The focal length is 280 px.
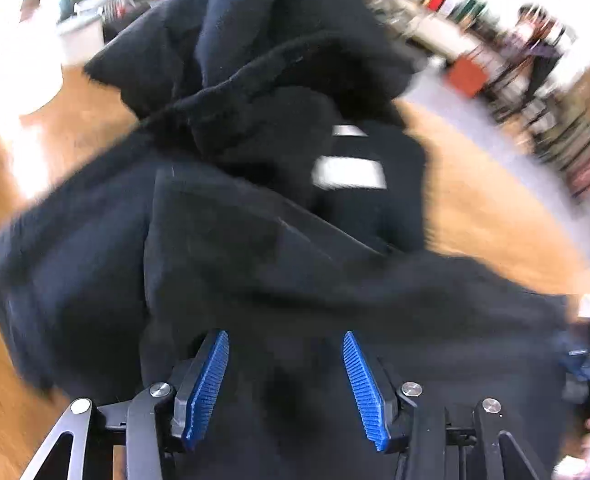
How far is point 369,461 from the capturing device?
0.102 m

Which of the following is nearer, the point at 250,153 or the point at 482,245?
the point at 250,153

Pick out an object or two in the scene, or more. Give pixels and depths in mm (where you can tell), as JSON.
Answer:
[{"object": "black garment", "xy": [243, 247], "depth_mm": 127}, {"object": "wooden table", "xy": [494, 206], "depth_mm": 276}, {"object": "white label", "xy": [350, 171], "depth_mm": 152}, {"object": "person", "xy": [535, 41]}]

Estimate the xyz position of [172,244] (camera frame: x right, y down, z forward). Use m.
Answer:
(-0.053, 0.001, 0.115)

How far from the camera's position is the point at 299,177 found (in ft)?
0.461

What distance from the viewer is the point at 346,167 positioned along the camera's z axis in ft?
0.498

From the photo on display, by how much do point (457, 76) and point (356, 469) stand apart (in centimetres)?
199.5

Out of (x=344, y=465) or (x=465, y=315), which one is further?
(x=465, y=315)

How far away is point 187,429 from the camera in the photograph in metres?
0.057

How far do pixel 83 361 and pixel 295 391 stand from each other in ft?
0.334

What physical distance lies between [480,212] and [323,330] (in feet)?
0.799

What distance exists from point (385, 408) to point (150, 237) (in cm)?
11.4

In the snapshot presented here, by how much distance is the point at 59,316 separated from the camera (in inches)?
3.65

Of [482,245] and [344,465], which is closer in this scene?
[344,465]

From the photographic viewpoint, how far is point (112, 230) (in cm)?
11.5

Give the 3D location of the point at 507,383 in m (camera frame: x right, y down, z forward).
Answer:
(0.164, 0.104, 0.148)

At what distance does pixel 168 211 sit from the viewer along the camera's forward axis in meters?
0.119

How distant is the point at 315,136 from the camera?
0.142 metres
